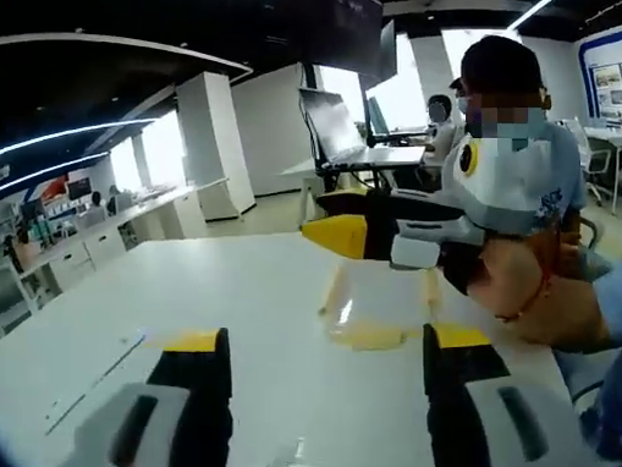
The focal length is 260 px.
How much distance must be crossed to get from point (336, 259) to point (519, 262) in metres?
0.364

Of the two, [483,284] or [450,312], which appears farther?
[450,312]

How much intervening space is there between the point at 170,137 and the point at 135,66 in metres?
2.054

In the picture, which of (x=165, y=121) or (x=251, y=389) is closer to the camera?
(x=251, y=389)

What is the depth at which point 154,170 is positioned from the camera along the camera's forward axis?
4.645 meters

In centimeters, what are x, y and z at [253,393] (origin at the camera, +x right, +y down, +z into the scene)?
(-6.3, 17.3, 23.5)

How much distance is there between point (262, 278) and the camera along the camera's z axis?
48.3cm

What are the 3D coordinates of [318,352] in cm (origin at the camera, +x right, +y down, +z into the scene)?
(0.7, 14.0, 27.9)

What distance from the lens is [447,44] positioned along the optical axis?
9.752 ft

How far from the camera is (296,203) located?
4.079 metres

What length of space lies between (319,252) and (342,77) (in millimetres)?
3997

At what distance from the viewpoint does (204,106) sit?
11.471 feet

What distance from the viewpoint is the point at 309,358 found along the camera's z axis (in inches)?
10.73

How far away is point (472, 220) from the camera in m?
0.154

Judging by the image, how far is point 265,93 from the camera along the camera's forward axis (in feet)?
13.733

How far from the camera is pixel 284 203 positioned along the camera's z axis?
4.255 metres

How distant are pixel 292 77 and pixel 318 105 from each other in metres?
4.058

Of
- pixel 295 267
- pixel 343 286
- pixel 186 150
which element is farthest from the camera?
pixel 186 150

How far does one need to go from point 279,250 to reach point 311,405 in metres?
0.415

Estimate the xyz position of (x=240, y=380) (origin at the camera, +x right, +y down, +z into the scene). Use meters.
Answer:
(-0.082, 0.170, 0.253)

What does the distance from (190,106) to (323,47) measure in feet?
12.812

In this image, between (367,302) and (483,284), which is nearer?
(483,284)

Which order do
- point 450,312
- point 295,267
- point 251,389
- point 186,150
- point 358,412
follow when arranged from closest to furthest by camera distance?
point 358,412 < point 251,389 < point 450,312 < point 295,267 < point 186,150
